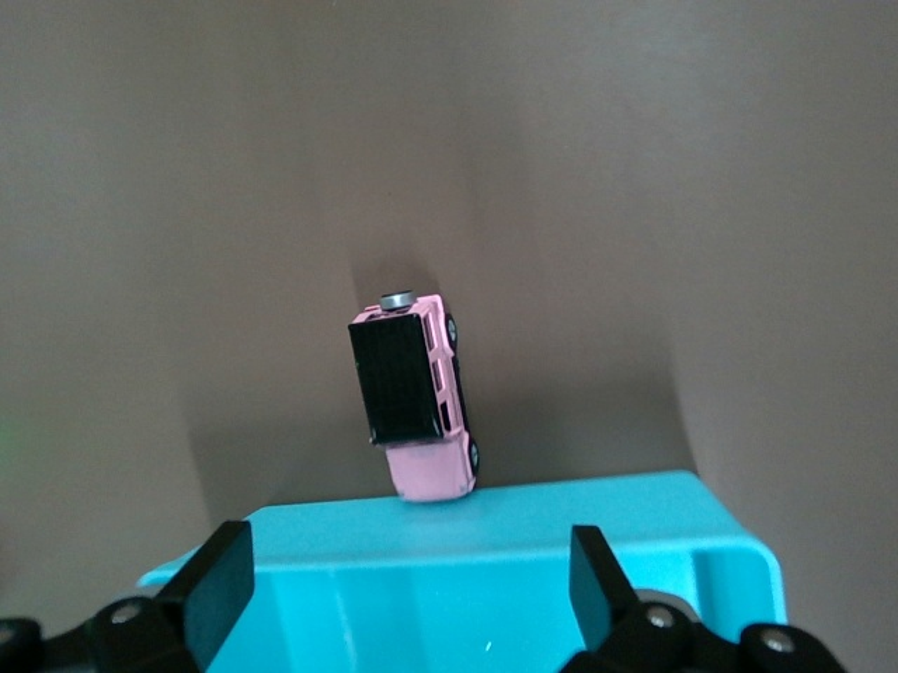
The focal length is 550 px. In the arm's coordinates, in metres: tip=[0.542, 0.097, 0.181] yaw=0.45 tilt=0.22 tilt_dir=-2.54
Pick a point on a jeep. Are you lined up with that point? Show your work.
Jeep: pixel (417, 407)
Spot straight below the gripper: (494, 391)
Offset right in the picture ≈ -0.034 m
Offset up in the picture ≈ 0.003 m
Picture right, in the arm's axes = (cos(yaw), sin(yaw)) = (cos(0.45), sin(0.45)) = (0.900, 0.435)
Picture up, in the arm's axes = (-sin(yaw), cos(yaw)) = (-0.435, 0.900)
Move = offset right · picture right + offset up · picture up = -0.034 · (0.900, 0.435) + 0.003 · (-0.435, 0.900) = (-0.032, -0.012) m
New position = tip + move = (0.542, 0.097) + (-0.032, -0.012) = (0.510, 0.085) m
Length of the move = √((-0.032)² + (-0.012)²) = 0.034 m
Lined up (within 0.02 m)? 0.034 ≥ 0.02, so no
